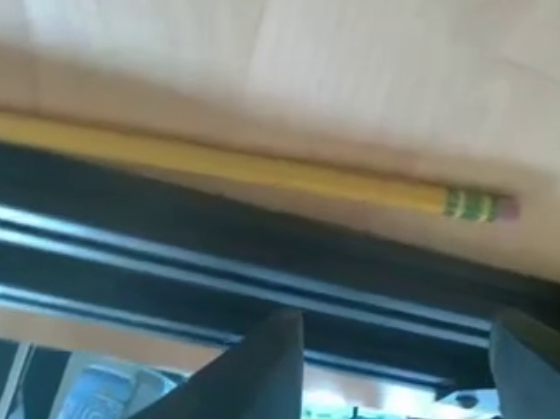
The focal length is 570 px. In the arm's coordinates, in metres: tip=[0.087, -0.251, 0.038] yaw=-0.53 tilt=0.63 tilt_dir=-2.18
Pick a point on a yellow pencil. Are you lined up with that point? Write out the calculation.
Yellow pencil: pixel (155, 156)
Going straight down, the gripper lands at: (389, 153)
Offset right in the image ≈ -0.058 m
Offset up in the image ≈ -0.004 m
Image right, in the arm's axes = (cos(yaw), sin(yaw)) = (cos(-0.53), sin(-0.53)) = (0.863, -0.506)
Image up, in the arm's axes = (-sin(yaw), cos(yaw)) = (0.506, 0.863)
Move = offset right × image right + offset up × image up = -0.058 × (0.863, -0.506) + (-0.004) × (0.506, 0.863) = (-0.052, 0.026) m
New position = tip + move = (0.087, -0.251) + (-0.052, 0.026) = (0.035, -0.225) m
Distance to move = √((-0.052)² + 0.026²) = 0.058 m
Lined up (within 0.02 m)? 0.058 ≥ 0.02, so no
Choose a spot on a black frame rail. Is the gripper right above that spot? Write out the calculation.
Black frame rail: pixel (299, 274)
Going straight down, the gripper lands at: (389, 153)
Offset right in the image ≈ -0.023 m
Offset up in the image ≈ -0.039 m
Image right, in the arm's axes = (cos(yaw), sin(yaw)) = (cos(-0.53), sin(-0.53)) = (0.863, -0.506)
Image up, in the arm's axes = (-sin(yaw), cos(yaw)) = (0.506, 0.863)
Move = offset right × image right + offset up × image up = -0.023 × (0.863, -0.506) + (-0.039) × (0.506, 0.863) = (-0.040, -0.022) m
New position = tip + move = (0.087, -0.251) + (-0.040, -0.022) = (0.047, -0.273) m
Distance to move = √((-0.040)² + (-0.022)²) = 0.046 m
Lined up (within 0.02 m)? 0.046 ≥ 0.02, so no
